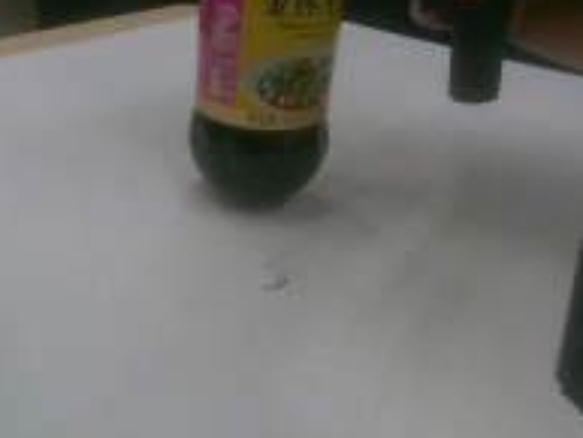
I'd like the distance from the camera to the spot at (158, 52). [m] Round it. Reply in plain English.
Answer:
The camera is 0.51 metres from the spot at (158, 52).
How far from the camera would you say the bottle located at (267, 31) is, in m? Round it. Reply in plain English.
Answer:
It's 0.26 metres away.
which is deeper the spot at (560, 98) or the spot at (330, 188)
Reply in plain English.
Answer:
It would be the spot at (560, 98).
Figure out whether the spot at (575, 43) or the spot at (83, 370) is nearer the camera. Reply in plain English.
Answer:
The spot at (83, 370).
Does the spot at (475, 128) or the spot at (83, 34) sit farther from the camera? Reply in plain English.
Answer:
The spot at (83, 34) sits farther back.
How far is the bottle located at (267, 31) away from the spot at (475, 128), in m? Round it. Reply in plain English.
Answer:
I get 0.23 metres.
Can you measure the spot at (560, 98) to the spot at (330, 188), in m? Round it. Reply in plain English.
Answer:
Best guess: 0.28 metres.
